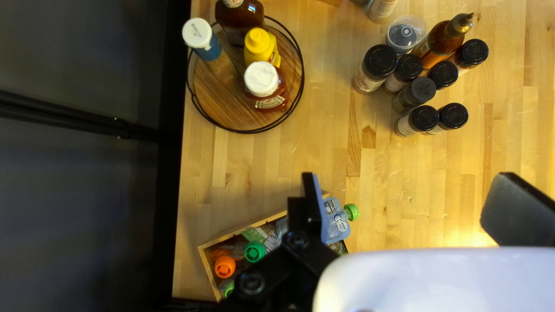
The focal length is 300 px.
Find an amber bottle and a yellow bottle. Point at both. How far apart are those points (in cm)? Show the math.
Amber bottle: at (442, 42), depth ≈ 51.1 cm
Yellow bottle: at (261, 43), depth ≈ 48.4 cm
Gap in the image plane ≈ 30.5 cm
Depth gap = 51.1 - 48.4 = 2.7 cm
Straight-line distance = √(gap in the image plane² + depth gap²) = √(30.5² + 2.7²) = 30.6 cm
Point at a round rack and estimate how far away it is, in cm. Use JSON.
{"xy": [214, 103], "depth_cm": 63.4}
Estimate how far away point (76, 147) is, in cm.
57.6
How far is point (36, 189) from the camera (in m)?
0.498
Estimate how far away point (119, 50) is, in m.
0.697
